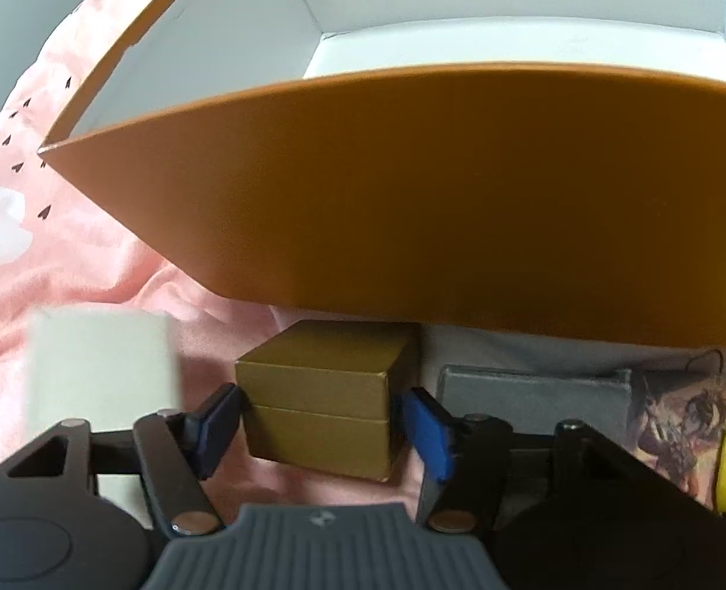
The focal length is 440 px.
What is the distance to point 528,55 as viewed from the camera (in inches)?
9.17

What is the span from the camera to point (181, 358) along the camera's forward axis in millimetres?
187

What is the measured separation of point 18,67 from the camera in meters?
0.89

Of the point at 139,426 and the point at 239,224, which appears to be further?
the point at 239,224

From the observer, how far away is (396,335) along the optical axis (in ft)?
0.50

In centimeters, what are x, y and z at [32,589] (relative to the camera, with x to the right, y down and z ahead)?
(-4.0, 3.7, 3.3)

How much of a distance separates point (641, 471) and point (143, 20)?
0.22 meters

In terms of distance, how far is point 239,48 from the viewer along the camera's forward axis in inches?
7.75

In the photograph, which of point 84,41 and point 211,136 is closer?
point 211,136

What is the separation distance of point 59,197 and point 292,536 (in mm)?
372

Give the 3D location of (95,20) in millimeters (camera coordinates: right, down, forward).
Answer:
(-328, -348, 396)

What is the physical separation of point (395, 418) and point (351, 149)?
8.1 centimetres

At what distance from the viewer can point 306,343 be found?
14.6 centimetres

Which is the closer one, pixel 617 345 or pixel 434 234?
pixel 434 234

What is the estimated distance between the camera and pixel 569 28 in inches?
9.05

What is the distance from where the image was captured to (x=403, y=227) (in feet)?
0.36

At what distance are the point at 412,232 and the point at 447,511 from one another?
0.07 m
